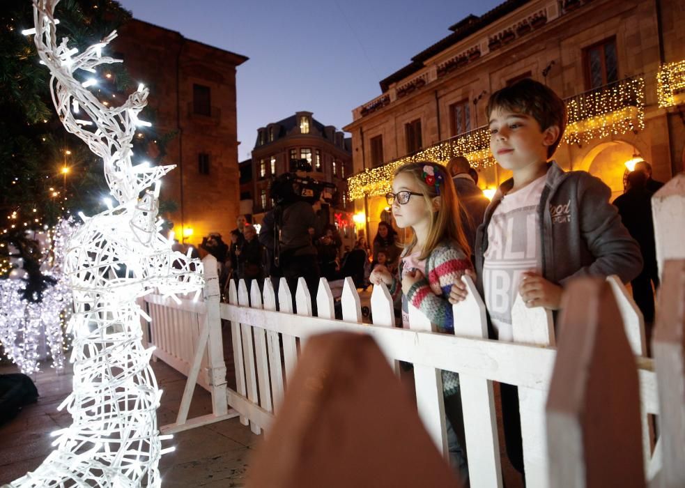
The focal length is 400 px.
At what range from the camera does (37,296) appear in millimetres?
4078

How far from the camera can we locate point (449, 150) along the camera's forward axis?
17156 mm

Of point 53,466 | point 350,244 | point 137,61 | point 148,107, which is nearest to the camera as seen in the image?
point 53,466

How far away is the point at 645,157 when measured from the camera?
39.8 feet

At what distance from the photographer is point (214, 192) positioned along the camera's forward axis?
21078mm

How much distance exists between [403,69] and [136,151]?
1993 cm

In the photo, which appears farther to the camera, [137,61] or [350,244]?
[350,244]

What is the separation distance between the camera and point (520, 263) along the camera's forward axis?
1.49 m

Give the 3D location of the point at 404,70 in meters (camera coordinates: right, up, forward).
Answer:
(3.38, 9.48, 21.58)

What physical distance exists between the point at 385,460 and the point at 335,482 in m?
0.06

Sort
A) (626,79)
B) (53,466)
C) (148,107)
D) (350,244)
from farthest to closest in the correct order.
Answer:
1. (350,244)
2. (626,79)
3. (148,107)
4. (53,466)

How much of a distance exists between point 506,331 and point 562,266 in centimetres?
31

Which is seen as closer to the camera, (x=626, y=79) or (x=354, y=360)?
(x=354, y=360)

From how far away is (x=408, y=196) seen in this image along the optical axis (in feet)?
6.41

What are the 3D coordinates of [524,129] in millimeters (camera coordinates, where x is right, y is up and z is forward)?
(717, 452, 1562)

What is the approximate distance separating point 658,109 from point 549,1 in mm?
6052

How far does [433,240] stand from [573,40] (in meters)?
15.6

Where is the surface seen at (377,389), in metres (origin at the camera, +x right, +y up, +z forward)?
(0.04, -0.15, 0.40)

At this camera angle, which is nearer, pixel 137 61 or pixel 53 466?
pixel 53 466

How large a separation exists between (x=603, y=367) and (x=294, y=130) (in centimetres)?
4324

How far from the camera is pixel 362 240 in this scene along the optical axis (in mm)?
17094

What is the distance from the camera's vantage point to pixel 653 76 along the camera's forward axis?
11.8 meters

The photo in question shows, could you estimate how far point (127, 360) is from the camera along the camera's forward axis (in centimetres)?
182
